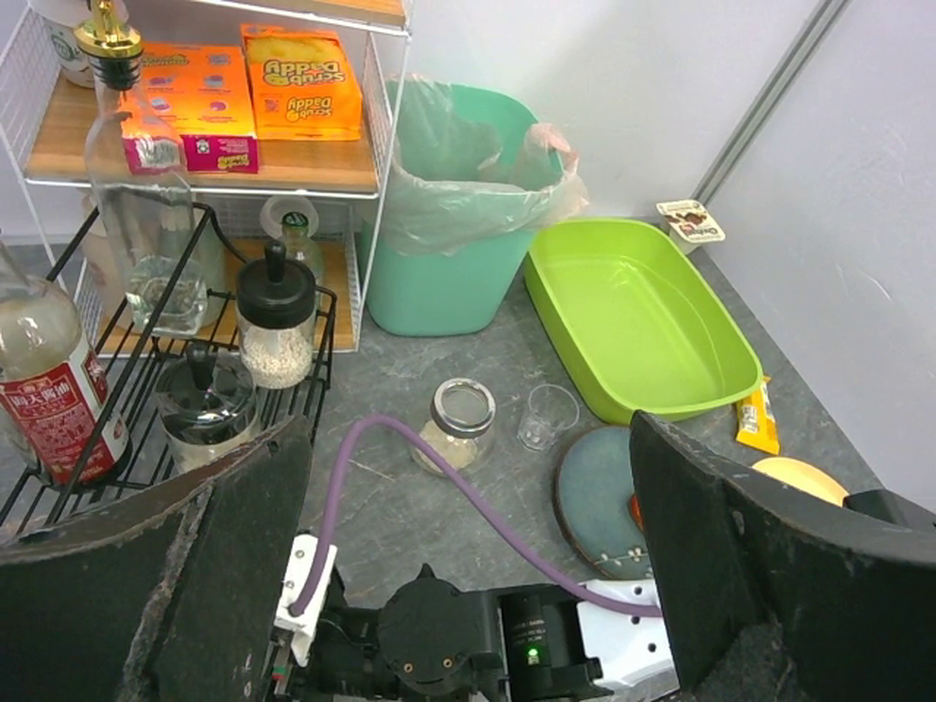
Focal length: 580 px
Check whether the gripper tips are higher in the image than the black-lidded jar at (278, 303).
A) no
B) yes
A)
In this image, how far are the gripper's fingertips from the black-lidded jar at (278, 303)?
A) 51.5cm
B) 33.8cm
B)
